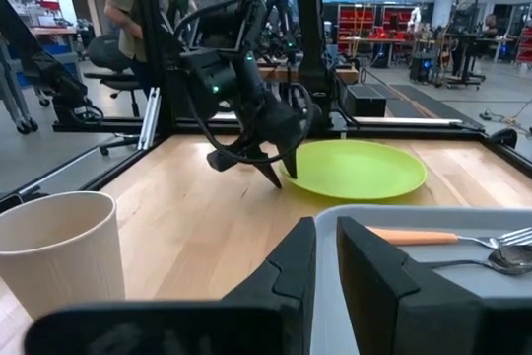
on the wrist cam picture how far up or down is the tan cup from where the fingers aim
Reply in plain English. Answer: Shift 8.1 centimetres down to line up.
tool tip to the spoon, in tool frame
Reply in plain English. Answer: 21.6 centimetres to the right, 14.5 centimetres down and 18.7 centimetres forward from the fingertips.
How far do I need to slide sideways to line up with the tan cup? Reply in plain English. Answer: From here, 17.4 centimetres to the left.
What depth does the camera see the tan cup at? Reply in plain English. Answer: The tan cup sits about 20.7 centimetres away.
